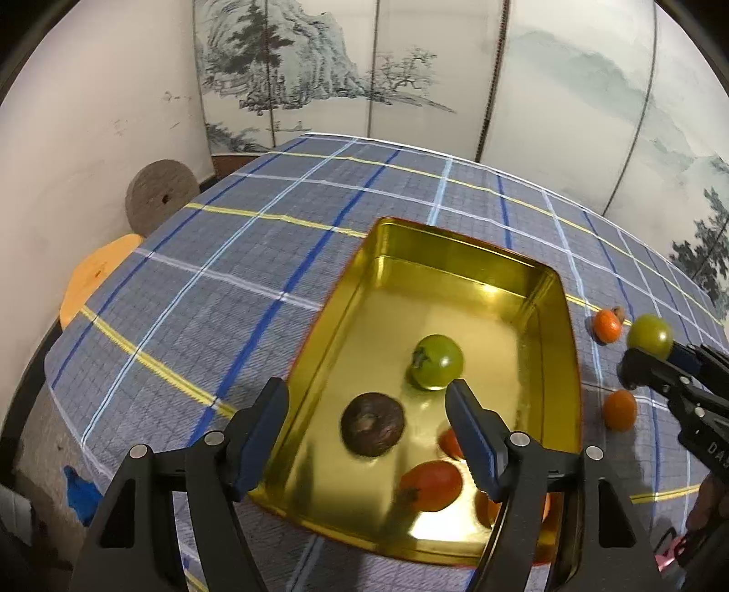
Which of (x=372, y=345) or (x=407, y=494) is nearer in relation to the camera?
(x=407, y=494)

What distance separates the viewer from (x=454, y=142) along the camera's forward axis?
77.6 cm

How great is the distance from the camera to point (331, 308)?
0.18 m

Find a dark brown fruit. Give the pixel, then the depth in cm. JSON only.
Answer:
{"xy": [372, 424], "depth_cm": 14.6}

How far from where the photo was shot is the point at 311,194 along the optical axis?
0.35 m

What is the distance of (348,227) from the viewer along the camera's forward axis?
0.31 meters

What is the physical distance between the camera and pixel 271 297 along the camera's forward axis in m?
0.23

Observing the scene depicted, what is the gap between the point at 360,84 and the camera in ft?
2.75

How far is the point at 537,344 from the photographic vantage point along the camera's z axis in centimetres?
21.6

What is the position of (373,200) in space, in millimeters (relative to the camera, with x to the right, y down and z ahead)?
(11, -142, 349)

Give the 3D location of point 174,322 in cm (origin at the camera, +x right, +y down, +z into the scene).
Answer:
(-17.2, 1.3, 21.1)

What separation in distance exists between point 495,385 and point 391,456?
95 mm

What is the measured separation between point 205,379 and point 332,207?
0.25 meters

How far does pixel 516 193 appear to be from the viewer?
0.42 meters

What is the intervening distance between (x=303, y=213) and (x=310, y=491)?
0.961 feet

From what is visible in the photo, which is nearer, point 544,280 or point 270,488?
point 270,488

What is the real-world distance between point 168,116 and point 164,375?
157.5 cm

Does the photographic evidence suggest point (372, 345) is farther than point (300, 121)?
No
